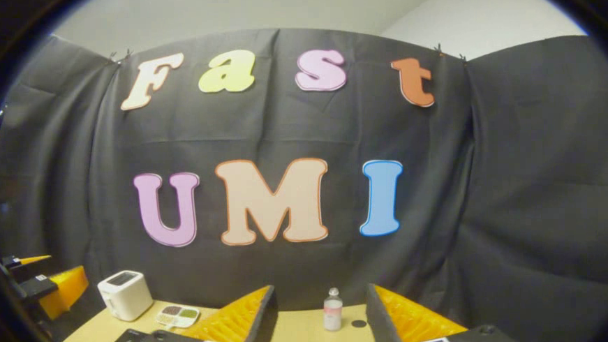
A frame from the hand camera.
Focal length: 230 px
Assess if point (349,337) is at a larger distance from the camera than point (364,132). No
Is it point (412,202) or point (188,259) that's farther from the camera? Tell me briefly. Farther: point (412,202)
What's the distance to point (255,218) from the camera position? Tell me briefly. Close to 74.1 cm.
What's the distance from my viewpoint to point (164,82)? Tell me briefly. I'd estimate 72.4 cm.
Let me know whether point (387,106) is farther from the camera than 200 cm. No
